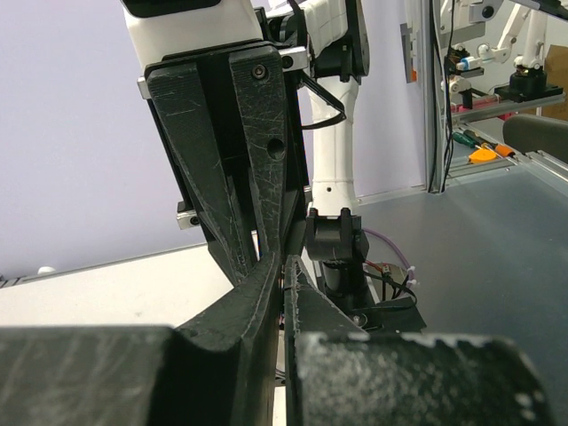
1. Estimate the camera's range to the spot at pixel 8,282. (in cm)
92.0 centimeters.
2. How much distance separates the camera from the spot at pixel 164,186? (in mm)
852 millimeters.
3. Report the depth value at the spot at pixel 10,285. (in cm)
90.1 centimeters.
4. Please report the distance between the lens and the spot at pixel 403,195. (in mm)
854 millimeters.
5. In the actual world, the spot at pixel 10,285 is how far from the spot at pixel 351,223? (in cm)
83.3 centimeters.
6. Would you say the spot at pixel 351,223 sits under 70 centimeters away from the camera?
Yes.
